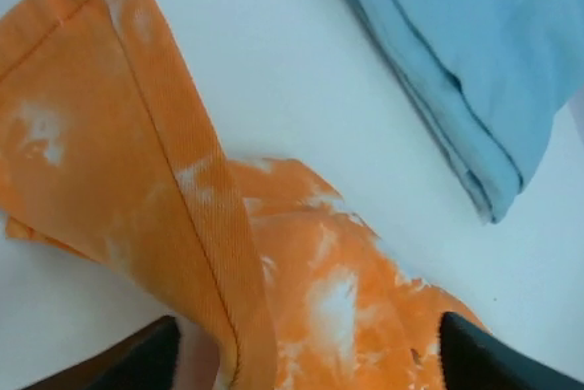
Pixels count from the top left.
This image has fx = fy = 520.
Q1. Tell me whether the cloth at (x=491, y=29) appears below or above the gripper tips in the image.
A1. above

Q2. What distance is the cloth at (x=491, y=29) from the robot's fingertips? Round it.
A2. 42 cm

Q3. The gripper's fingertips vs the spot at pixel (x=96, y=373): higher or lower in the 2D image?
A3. higher

